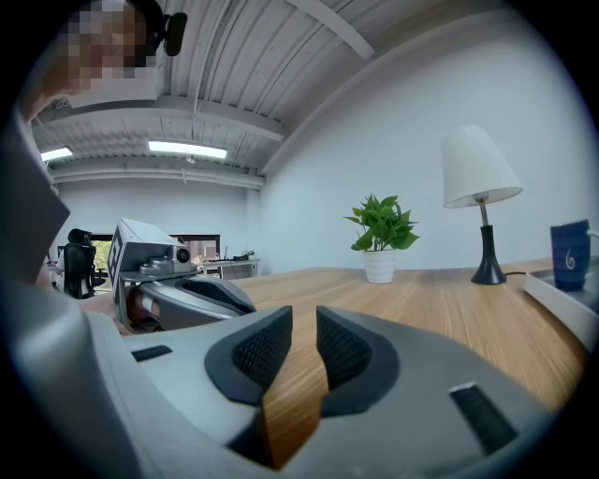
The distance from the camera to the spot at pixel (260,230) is 2.865 meters.
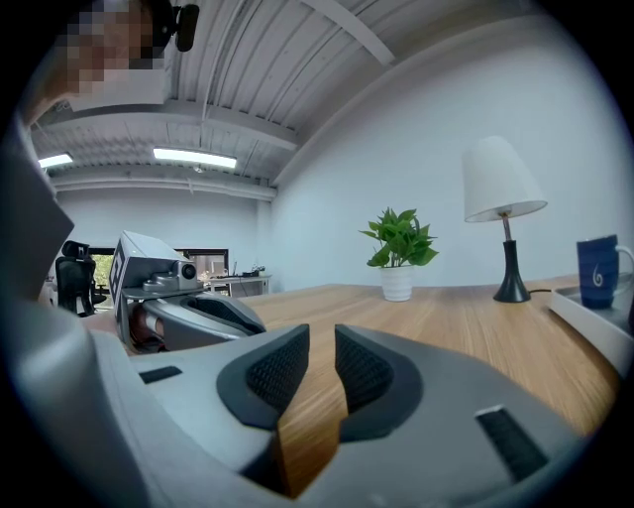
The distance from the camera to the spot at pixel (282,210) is 2.525 meters.
